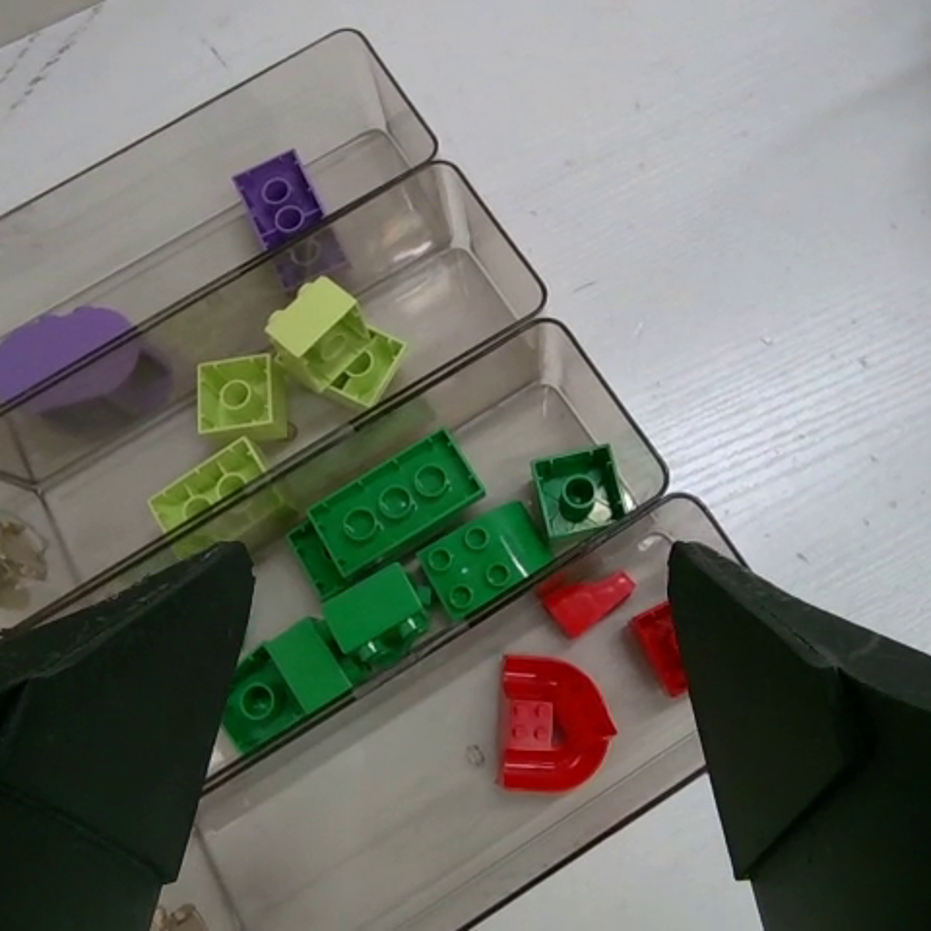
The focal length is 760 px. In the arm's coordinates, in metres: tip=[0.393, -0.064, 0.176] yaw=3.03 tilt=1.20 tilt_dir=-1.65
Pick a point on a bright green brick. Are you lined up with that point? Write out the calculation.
Bright green brick: at (497, 551)
Spot straight below the gripper: (505, 638)
Offset right in the image: about -0.001 m
Offset up in the image: about 0.031 m
Image right, in the arm's axes = (cos(yaw), sin(yaw)) = (cos(3.03), sin(3.03)) = (-0.994, 0.111)
Image up, in the arm's axes = (-sin(yaw), cos(yaw)) = (-0.111, -0.994)
Move = offset right * image right + offset up * image up = -0.001 * (-0.994, 0.111) + 0.031 * (-0.111, -0.994) = (-0.002, -0.031) m
New position = tip + move = (0.393, -0.064) + (-0.002, -0.031) = (0.391, -0.095) m
Distance to move = sqrt((-0.002)^2 + (-0.031)^2) = 0.031 m
Lined up (within 0.02 m)? 0.031 >= 0.02, so no
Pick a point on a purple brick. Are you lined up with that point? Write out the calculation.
Purple brick: at (276, 192)
Spot straight below the gripper: (505, 638)
Offset right in the image: about -0.098 m
Offset up in the image: about 0.195 m
Image right, in the arm's axes = (cos(yaw), sin(yaw)) = (cos(3.03), sin(3.03)) = (-0.994, 0.111)
Image up, in the arm's axes = (-sin(yaw), cos(yaw)) = (-0.111, -0.994)
Move = offset right * image right + offset up * image up = -0.098 * (-0.994, 0.111) + 0.195 * (-0.111, -0.994) = (0.076, -0.205) m
New position = tip + move = (0.393, -0.064) + (0.076, -0.205) = (0.469, -0.269) m
Distance to move = sqrt(0.076^2 + (-0.205)^2) = 0.219 m
Lined up (within 0.02 m)? 0.219 >= 0.02, so no
